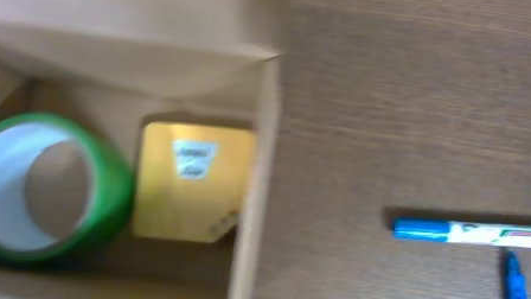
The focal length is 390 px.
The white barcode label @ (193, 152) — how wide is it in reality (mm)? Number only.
26
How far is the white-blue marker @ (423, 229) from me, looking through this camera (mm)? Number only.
268
